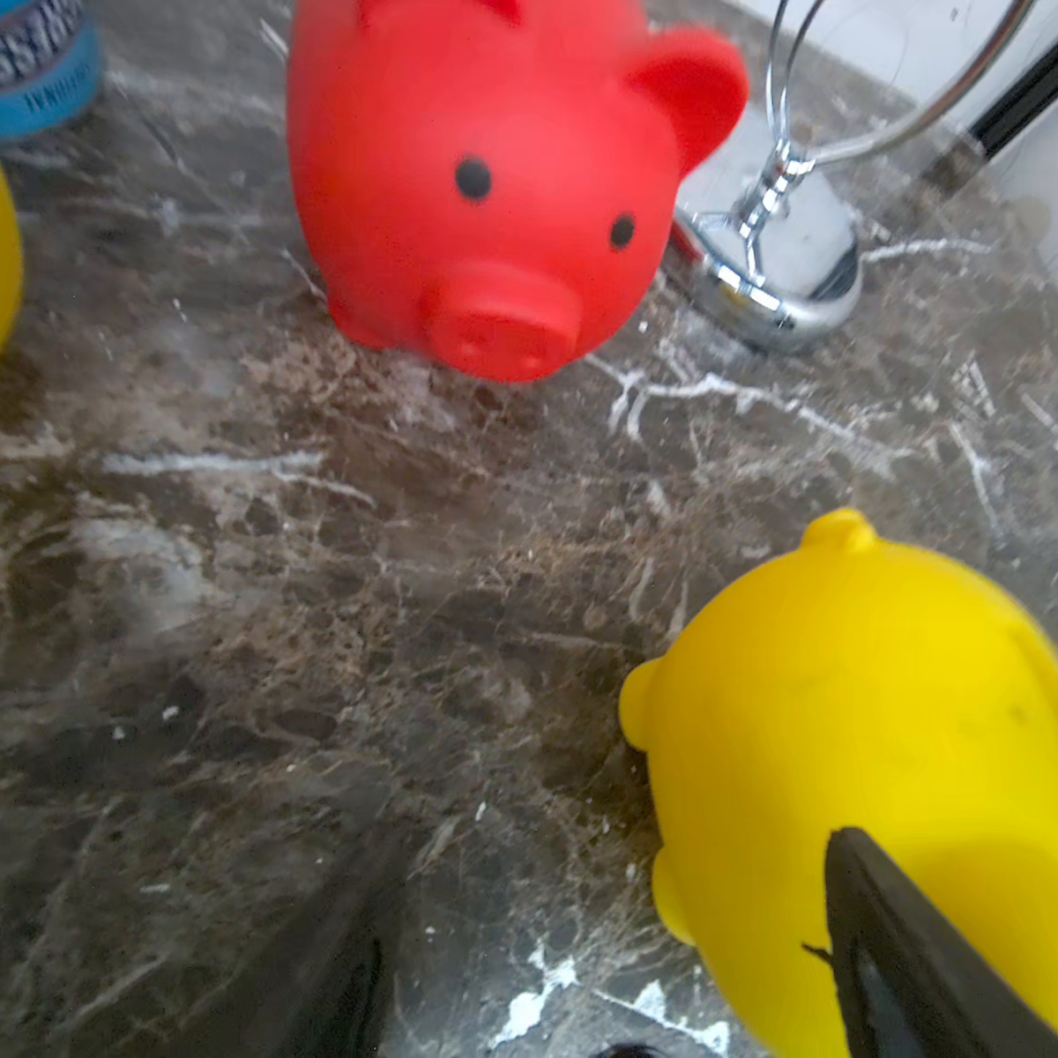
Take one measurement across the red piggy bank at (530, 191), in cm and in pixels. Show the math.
Real size ~ 9.0 cm
Edges: (294, 191), (675, 191)
Size in the image = 675 - 294 = 381 px
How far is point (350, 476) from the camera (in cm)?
17.0
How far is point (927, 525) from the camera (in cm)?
30.3
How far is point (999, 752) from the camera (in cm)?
10.7
